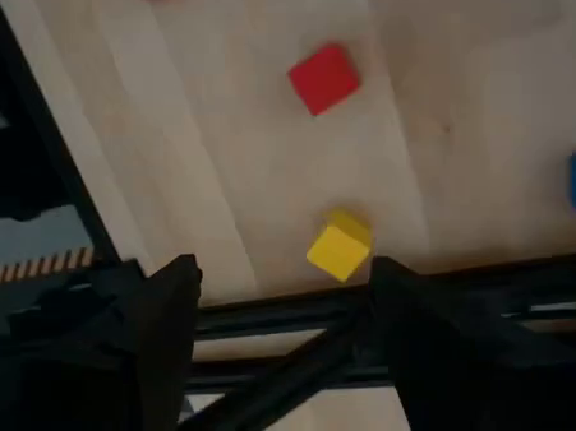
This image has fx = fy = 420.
The span of the yellow block at (x=340, y=250) from edge to edge is 30 millimeters.
The span of the red block at (x=323, y=75) from edge to edge is 32 millimeters.
